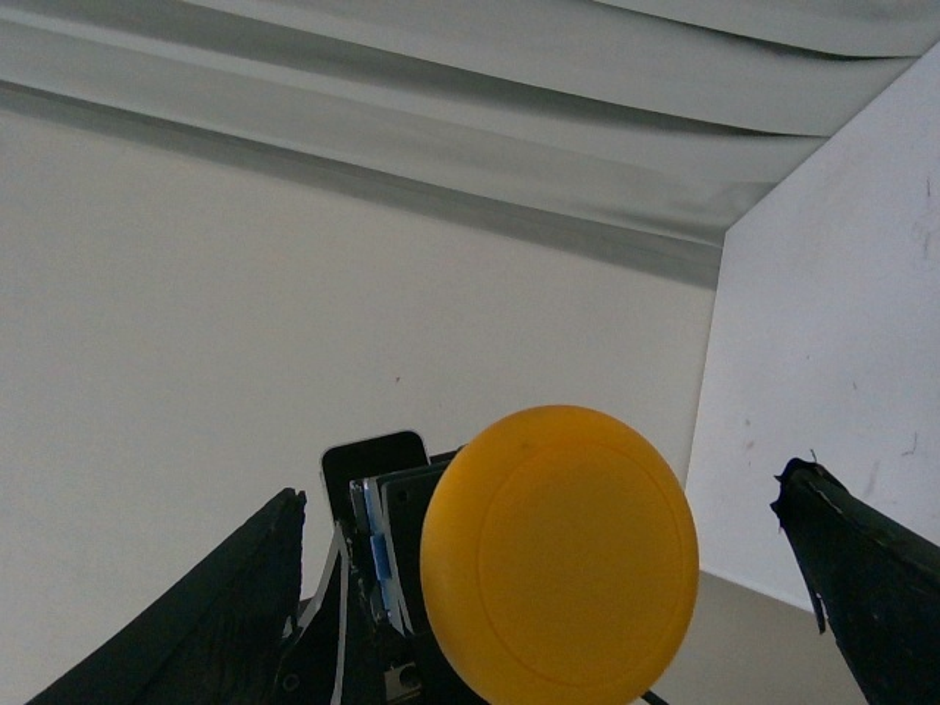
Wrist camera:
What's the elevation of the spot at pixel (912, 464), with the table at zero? 0.000 meters
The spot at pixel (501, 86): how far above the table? 0.349 meters
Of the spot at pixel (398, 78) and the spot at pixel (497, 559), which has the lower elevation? the spot at pixel (497, 559)
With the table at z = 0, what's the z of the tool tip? 0.320 meters
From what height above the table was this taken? 0.333 meters
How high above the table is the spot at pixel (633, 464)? 0.309 meters
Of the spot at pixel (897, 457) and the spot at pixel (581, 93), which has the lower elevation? the spot at pixel (897, 457)
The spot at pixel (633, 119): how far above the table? 0.209 meters
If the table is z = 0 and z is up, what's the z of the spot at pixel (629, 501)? 0.309 meters
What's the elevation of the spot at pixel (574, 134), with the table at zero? 0.261 meters
